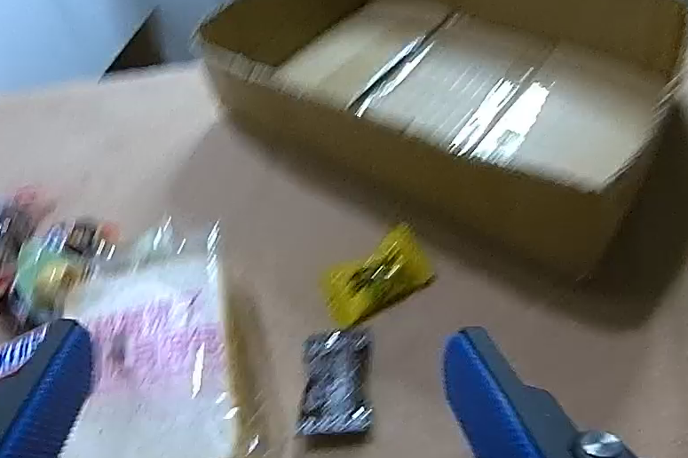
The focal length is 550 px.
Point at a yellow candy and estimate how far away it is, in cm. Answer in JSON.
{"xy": [371, 284], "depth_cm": 23.6}
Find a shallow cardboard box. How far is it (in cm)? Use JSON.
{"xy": [553, 216], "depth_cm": 18.5}
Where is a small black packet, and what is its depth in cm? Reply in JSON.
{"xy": [336, 408], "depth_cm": 19.8}
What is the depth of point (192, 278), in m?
0.23
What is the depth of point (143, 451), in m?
0.18
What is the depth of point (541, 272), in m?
0.22
